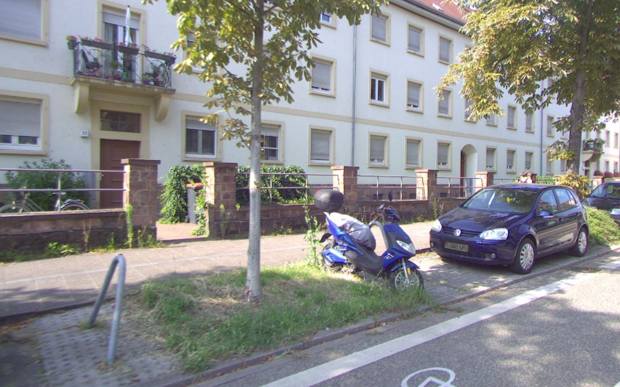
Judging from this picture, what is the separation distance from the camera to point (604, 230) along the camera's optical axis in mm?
10038

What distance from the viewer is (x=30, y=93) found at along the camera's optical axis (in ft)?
38.8

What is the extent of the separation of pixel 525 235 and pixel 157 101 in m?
11.4

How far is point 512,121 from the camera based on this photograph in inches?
1113

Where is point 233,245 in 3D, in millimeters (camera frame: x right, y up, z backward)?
(-1475, -973, -8064)

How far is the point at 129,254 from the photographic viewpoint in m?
7.25

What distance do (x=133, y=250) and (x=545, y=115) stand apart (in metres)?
32.4

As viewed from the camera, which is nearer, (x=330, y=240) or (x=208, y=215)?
(x=330, y=240)

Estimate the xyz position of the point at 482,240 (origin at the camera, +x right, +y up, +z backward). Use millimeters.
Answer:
(2910, -757, -6804)

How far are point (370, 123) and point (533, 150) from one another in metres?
17.5

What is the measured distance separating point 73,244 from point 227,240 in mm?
2683

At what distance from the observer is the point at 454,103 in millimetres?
23718

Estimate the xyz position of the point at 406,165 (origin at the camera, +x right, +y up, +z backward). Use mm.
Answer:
(5072, 1409, -21317)

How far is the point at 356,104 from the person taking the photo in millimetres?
19156

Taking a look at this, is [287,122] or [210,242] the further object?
[287,122]

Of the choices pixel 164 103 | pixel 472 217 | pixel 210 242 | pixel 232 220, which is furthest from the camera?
pixel 164 103

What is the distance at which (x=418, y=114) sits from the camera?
2185 cm

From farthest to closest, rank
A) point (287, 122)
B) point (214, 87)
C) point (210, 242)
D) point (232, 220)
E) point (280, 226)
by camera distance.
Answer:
point (287, 122) → point (280, 226) → point (232, 220) → point (210, 242) → point (214, 87)

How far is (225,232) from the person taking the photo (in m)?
8.87

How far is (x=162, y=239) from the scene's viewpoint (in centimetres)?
864

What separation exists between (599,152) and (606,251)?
3494 centimetres

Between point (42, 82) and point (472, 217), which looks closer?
point (472, 217)

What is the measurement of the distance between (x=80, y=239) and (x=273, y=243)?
11.2 feet
